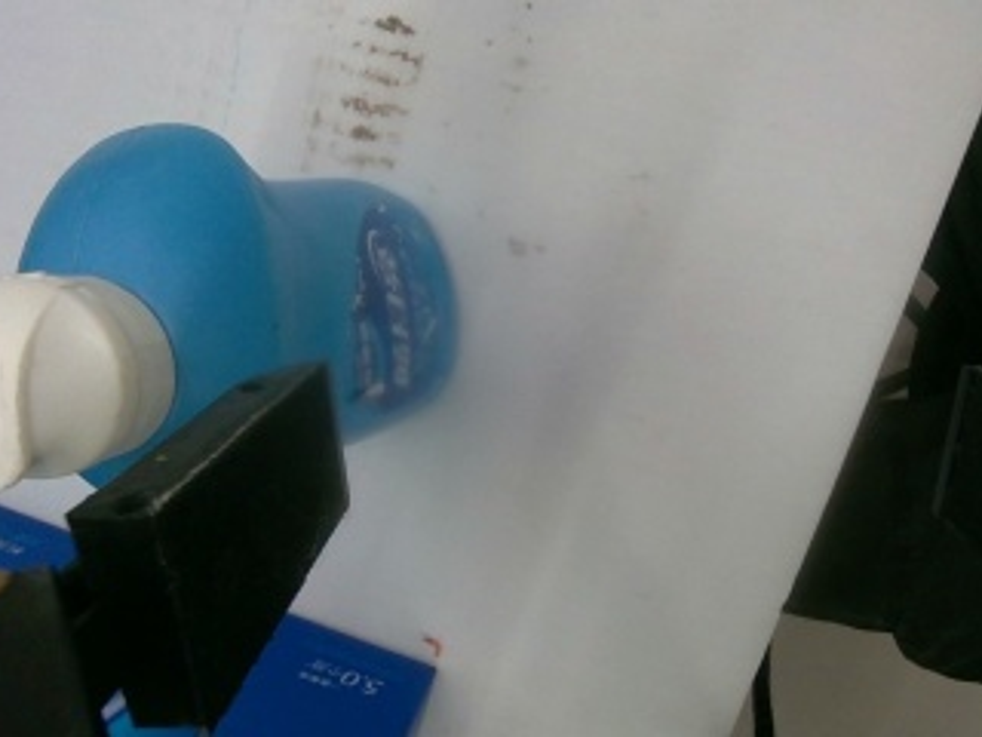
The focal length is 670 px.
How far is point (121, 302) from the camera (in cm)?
11.1
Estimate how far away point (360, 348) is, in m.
0.190
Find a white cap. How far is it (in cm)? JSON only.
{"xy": [29, 376], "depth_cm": 9.8}
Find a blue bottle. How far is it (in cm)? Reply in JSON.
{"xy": [253, 308], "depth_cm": 13.2}
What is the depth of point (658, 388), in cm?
28.5
